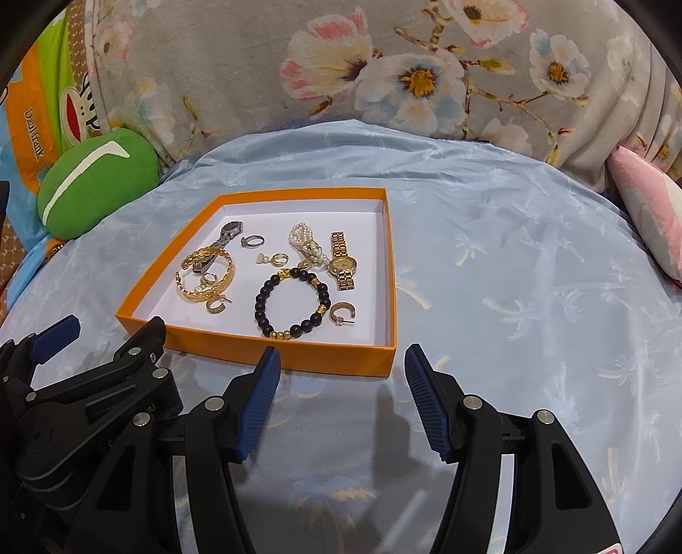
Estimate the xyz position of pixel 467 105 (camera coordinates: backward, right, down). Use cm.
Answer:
(-38.9, 24.7, -35.9)

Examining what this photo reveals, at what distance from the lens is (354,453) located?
11.2 centimetres

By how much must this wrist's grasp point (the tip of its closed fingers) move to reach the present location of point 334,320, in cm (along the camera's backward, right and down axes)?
(-5.2, -0.6, -1.3)

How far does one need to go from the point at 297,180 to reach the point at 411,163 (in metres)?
0.185

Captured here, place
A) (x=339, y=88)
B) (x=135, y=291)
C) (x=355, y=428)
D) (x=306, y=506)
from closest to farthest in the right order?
1. (x=306, y=506)
2. (x=355, y=428)
3. (x=135, y=291)
4. (x=339, y=88)

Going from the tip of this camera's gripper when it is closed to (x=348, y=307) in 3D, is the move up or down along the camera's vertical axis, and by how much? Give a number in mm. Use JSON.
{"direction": "up", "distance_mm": 22}

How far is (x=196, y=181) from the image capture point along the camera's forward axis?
42.4cm

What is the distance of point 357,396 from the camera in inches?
5.40

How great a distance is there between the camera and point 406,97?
39.4 centimetres

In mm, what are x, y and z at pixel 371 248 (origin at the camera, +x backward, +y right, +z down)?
(-245, 27, -36)

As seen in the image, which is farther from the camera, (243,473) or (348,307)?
(348,307)

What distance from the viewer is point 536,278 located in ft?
0.651

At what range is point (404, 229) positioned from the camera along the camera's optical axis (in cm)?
27.1

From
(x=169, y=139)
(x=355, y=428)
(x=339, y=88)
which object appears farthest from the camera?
(x=169, y=139)

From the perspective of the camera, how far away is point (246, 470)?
0.104 meters

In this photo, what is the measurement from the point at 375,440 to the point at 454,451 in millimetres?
67

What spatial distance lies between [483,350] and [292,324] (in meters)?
0.131

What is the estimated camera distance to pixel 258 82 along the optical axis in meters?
0.385

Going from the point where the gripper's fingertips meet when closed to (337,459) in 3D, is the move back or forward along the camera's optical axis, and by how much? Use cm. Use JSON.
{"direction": "back", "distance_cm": 1.9}

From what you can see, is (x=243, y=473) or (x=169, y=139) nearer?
(x=243, y=473)

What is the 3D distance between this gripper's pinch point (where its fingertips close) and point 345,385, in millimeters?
24

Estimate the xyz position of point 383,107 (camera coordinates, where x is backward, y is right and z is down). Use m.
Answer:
(-0.422, 0.079, -0.348)

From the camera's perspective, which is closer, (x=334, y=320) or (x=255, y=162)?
(x=334, y=320)

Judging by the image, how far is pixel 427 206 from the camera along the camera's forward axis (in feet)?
1.014

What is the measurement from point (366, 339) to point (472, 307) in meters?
0.086

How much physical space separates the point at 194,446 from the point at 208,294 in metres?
0.168

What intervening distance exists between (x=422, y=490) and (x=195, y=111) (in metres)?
0.683
